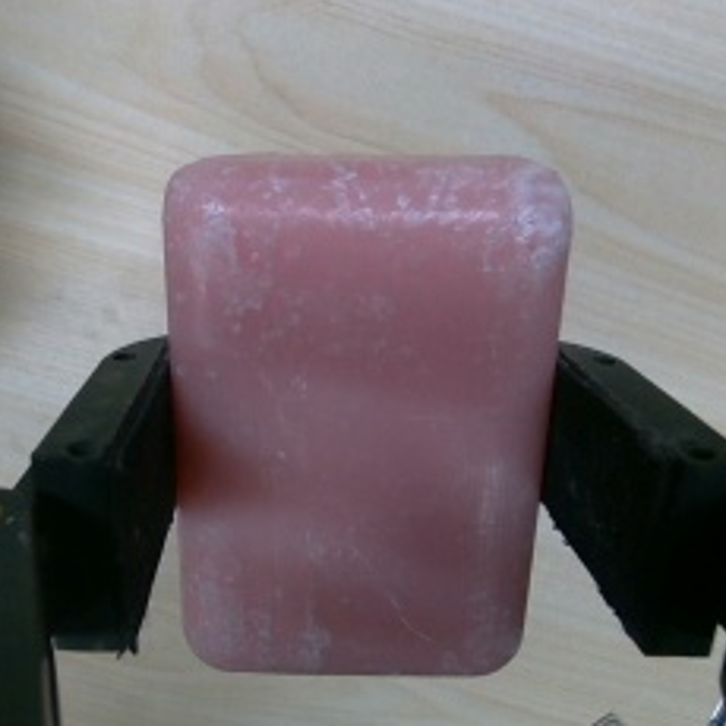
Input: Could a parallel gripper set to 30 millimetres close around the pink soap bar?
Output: no
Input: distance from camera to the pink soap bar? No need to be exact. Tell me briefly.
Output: Roughly 78 millimetres from the viewpoint.
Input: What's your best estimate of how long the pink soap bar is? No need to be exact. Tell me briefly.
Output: 65 millimetres.
